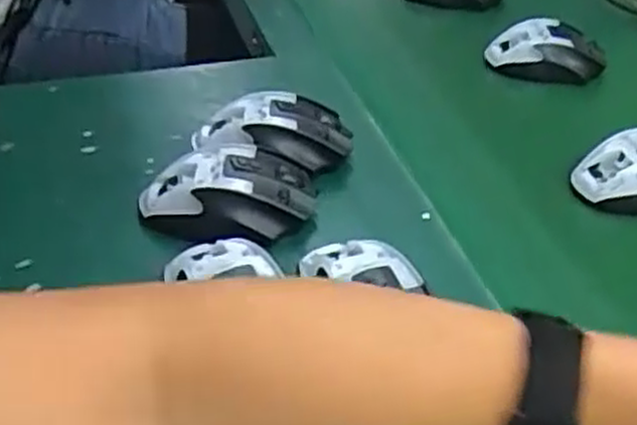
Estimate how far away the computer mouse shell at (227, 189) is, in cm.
54.4
